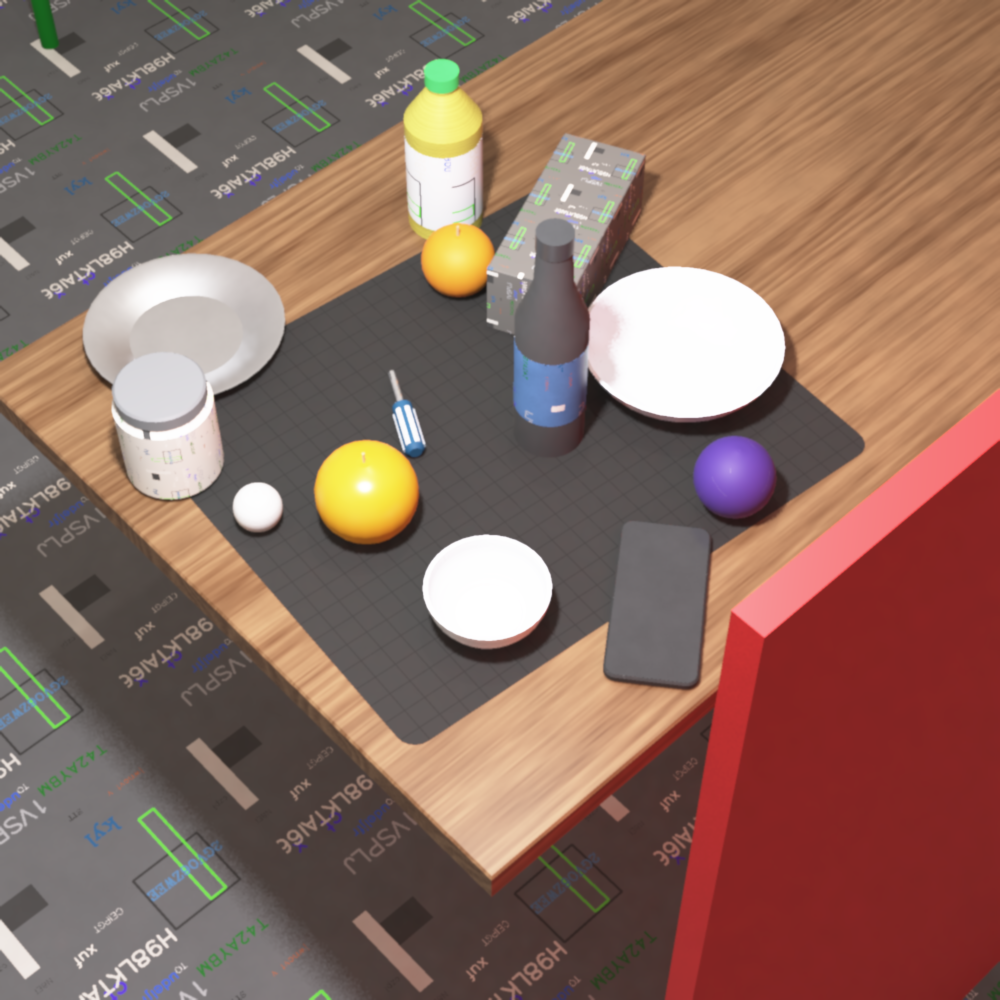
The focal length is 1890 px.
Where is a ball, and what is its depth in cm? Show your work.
Pixel: (734, 477)
Edges: (693, 477), (775, 477)
Span in the image = 775 - 693 = 82 px
Physical span ≈ 6.5 cm
Depth = focal length · physical span / span in the image = 1890 · 6.5 / 82 = 149.8 cm
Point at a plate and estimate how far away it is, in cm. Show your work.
Pixel: (187, 317)
Edges: (88, 311), (283, 331)
Span in the image = √((283 - 88)² + (331 - 311)²) = 196 px
Physical span ≈ 17.5 cm
Depth = focal length · physical span / span in the image = 1890 · 17.5 / 196 = 168.8 cm
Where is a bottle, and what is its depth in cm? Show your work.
Pixel: (551, 349)
Edges: (514, 337), (588, 338)
Span in the image = √((588 - 514)² + (338 - 337)²) = 74 px
Physical span ≈ 5.8 cm
Depth = focal length · physical span / span in the image = 1890 · 5.8 / 74 = 148.1 cm
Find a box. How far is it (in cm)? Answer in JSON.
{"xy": [580, 198], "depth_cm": 167.4}
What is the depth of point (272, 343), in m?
1.642
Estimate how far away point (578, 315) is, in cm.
147.4
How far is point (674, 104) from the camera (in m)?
1.864
